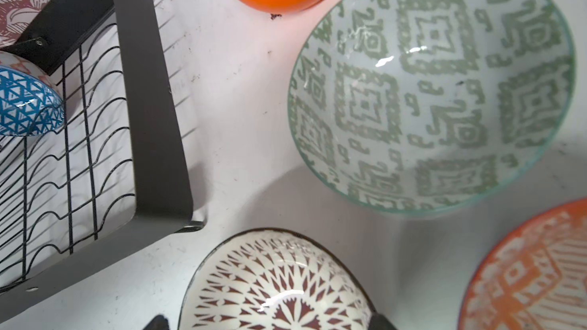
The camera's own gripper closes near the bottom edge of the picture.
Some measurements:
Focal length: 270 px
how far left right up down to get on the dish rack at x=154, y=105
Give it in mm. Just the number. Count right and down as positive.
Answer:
-95, -38
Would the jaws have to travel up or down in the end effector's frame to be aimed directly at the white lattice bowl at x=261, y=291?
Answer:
down
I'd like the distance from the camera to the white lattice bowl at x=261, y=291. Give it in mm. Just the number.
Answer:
180
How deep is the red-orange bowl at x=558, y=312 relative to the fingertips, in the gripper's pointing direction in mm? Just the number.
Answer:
21
